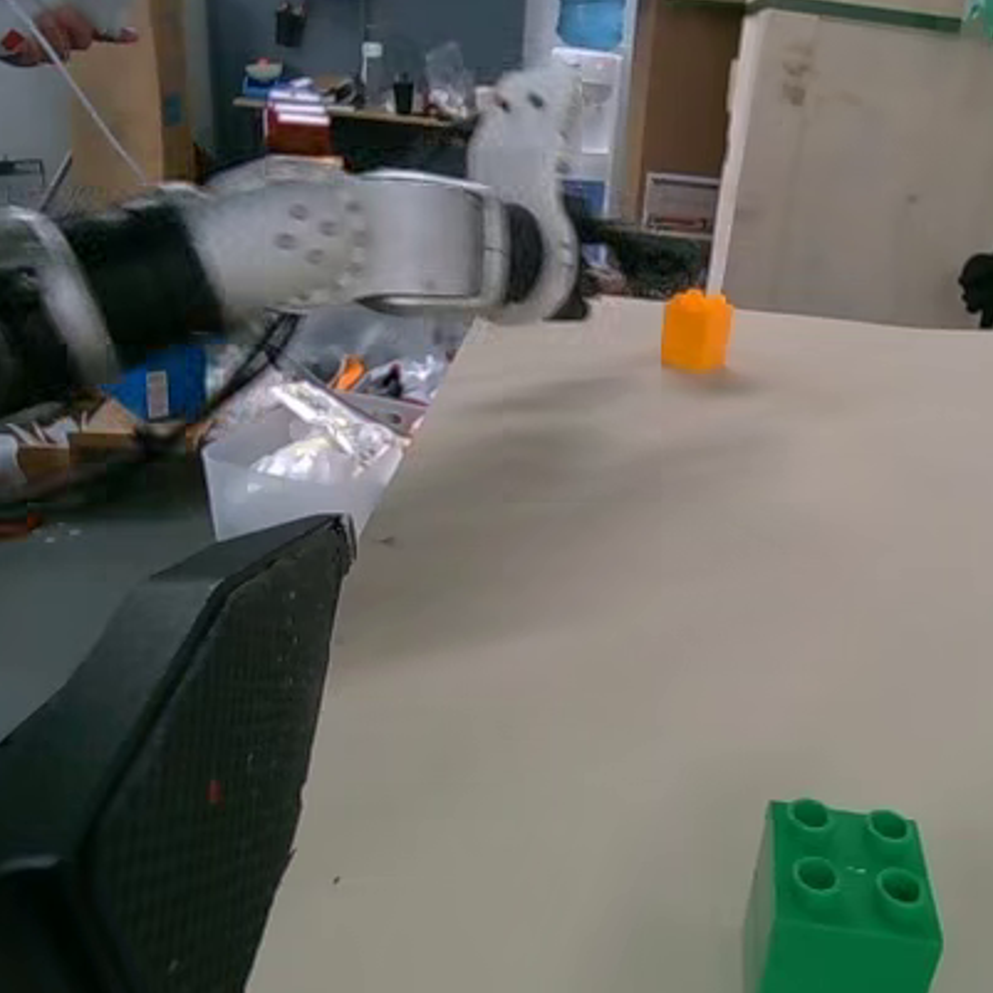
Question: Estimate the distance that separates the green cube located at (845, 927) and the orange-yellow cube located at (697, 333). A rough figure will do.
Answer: approximately 43 cm

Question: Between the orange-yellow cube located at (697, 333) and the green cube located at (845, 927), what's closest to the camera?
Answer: the green cube

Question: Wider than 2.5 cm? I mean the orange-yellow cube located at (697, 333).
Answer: yep

